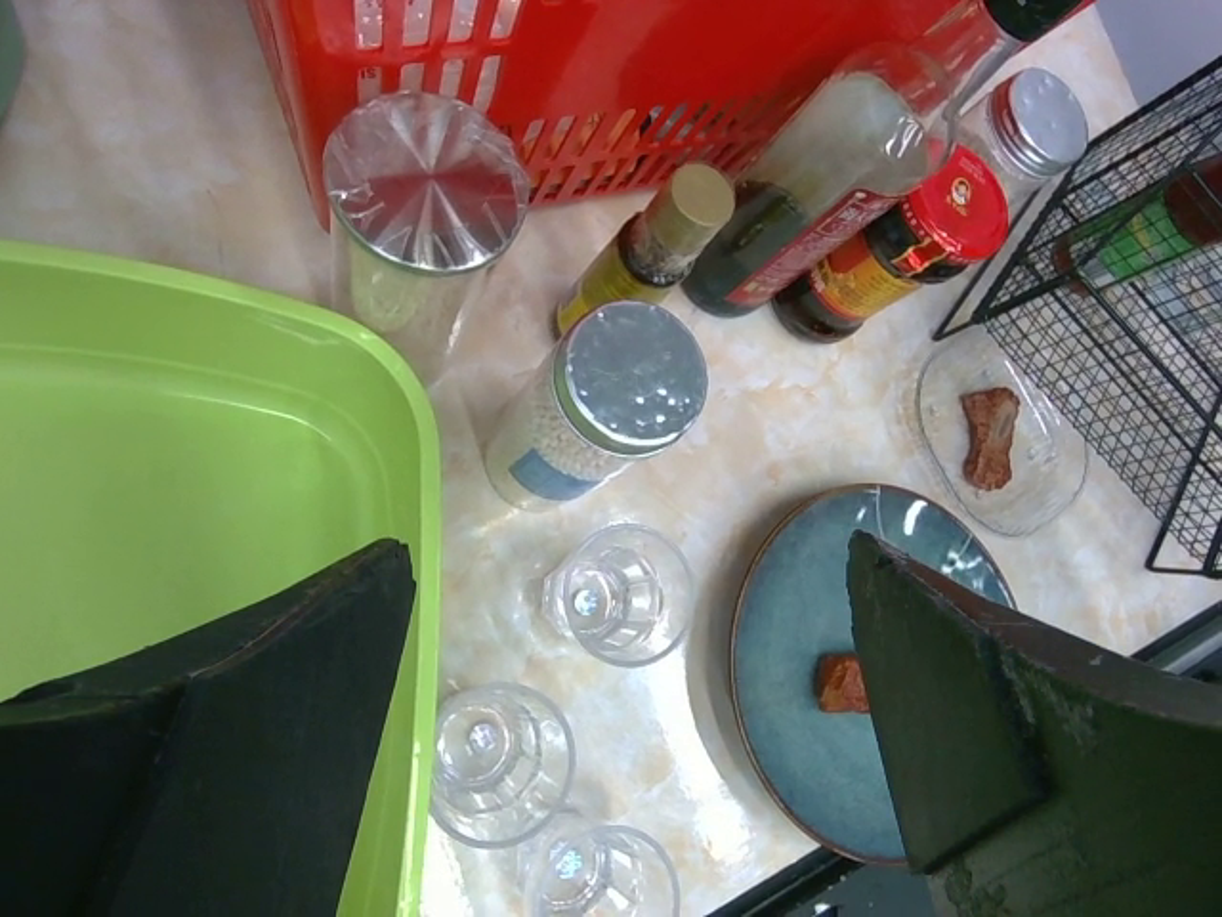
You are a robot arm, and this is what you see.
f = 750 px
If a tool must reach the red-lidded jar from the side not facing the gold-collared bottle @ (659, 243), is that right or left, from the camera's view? Right
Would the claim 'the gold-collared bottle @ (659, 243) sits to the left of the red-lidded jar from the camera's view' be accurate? Yes
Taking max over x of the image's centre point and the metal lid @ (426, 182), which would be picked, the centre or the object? The centre
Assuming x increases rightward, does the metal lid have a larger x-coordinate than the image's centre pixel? No
